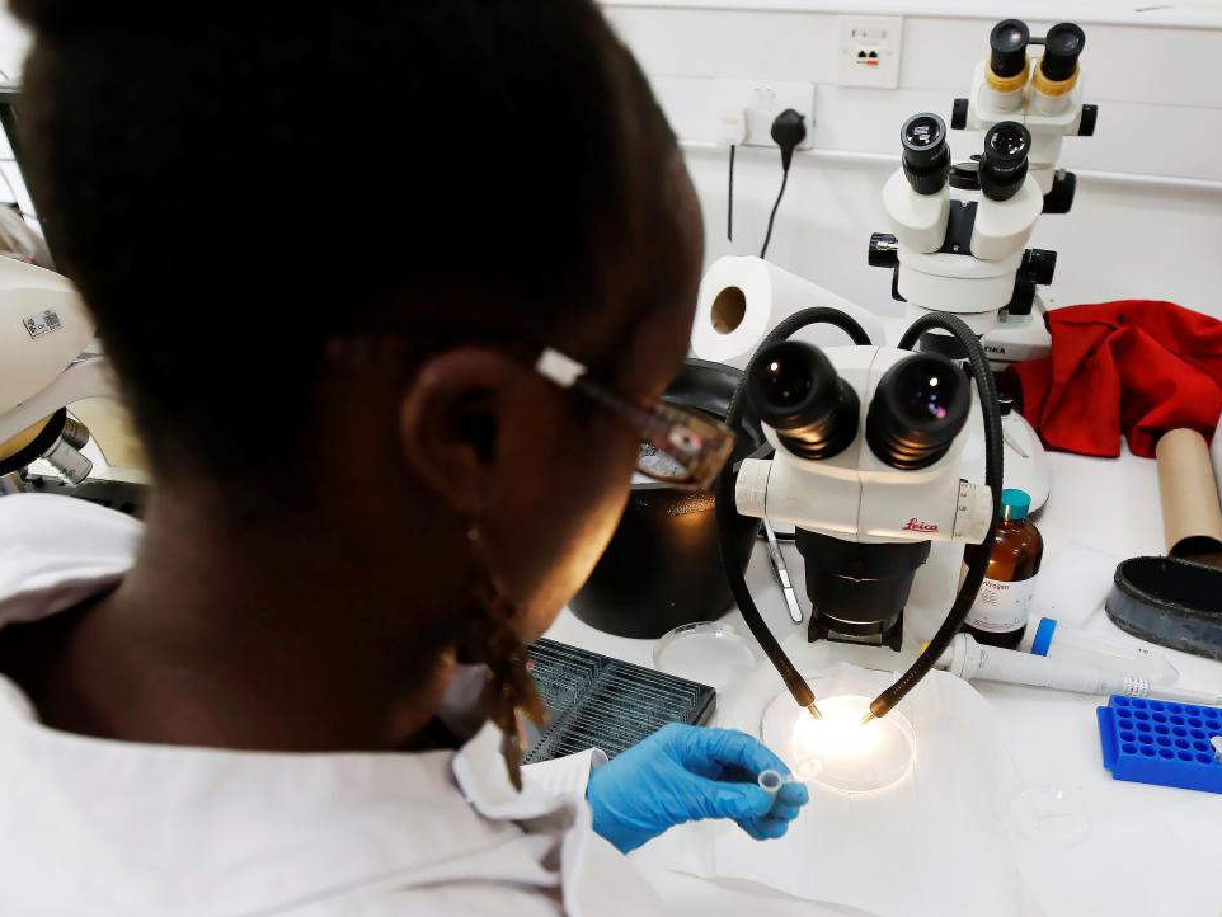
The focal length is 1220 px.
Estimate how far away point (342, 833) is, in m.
0.475
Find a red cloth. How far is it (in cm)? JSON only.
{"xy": [1166, 372], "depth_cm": 112.8}
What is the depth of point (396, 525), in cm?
46.0
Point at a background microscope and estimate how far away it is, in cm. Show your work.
Position in the image: (991, 208)
Endpoints: (1010, 18), (1010, 483)
Span in the image = 483 − 18 = 465 px
Real span ≈ 37.8 cm
Depth = focal length × real span / span in the image = 1220 × 37.8 / 465 = 99.2 cm
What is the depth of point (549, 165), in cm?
42.8
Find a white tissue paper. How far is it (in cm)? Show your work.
Position in the image: (894, 827)
Endpoints: (666, 865), (1013, 793)
Span in the image = √((1013 − 666)² + (865 − 793)²) = 354 px
Real span ≈ 21.9 cm
Depth = focal length × real span / span in the image = 1220 × 21.9 / 354 = 75.5 cm
